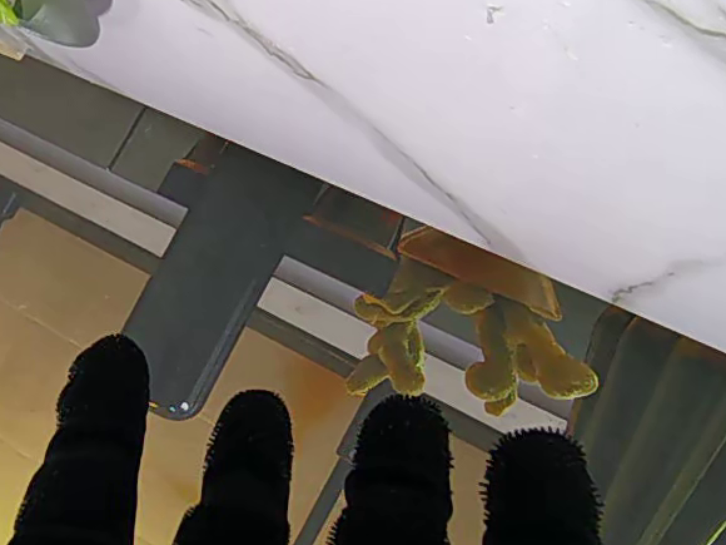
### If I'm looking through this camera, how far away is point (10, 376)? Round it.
52 cm

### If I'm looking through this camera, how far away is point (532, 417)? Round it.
48 cm

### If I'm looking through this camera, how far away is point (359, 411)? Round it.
50 cm

